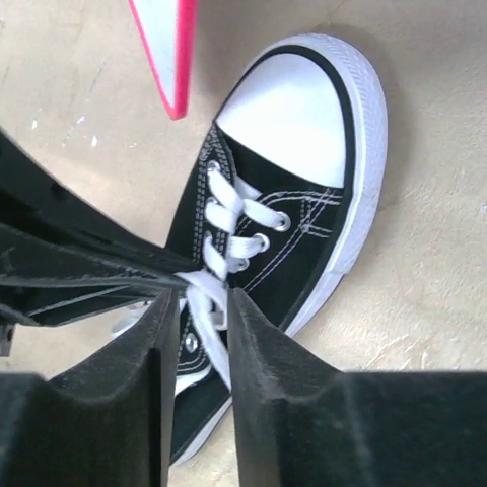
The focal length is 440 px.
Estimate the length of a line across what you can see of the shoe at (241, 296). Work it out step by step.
Real size ≈ 22.7 cm
Opposite edges: (175, 463), (343, 43)
Apparent size = √((343 - 175)² + (463 - 43)²) = 452 px
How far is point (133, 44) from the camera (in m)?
0.280
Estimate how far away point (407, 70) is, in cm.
19.3
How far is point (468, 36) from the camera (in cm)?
17.9
